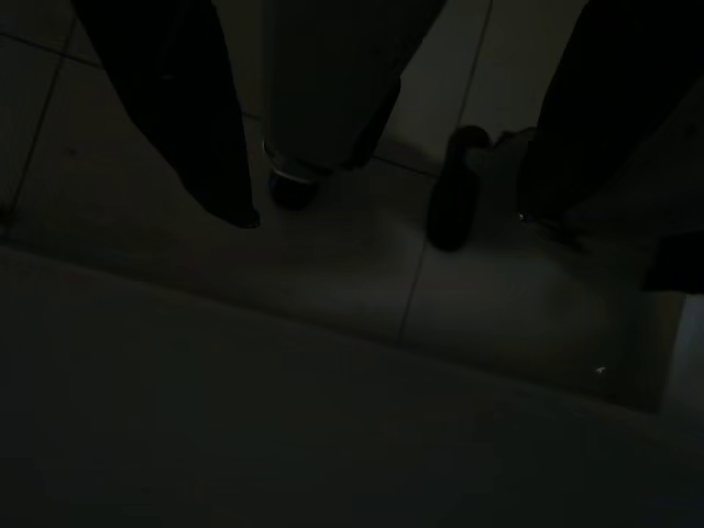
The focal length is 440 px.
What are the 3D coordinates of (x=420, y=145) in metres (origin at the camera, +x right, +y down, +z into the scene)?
(0.098, -0.181, 0.628)

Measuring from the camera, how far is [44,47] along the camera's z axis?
1.915ft

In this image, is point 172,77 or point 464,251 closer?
point 172,77

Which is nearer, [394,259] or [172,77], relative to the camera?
[172,77]

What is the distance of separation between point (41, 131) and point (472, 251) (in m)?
0.625

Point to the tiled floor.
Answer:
(331,276)

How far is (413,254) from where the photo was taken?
630 mm

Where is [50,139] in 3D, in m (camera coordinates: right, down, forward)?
(-0.415, -0.181, 0.591)

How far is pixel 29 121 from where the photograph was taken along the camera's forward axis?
1.919 feet

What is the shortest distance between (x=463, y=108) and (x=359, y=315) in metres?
0.336

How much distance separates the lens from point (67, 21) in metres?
0.584

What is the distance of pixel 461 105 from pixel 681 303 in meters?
0.421

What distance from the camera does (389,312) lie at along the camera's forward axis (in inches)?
24.78

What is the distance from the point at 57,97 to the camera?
1.936 feet

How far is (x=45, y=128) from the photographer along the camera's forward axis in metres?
0.590

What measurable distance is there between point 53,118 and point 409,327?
1.886 ft

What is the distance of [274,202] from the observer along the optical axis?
610mm
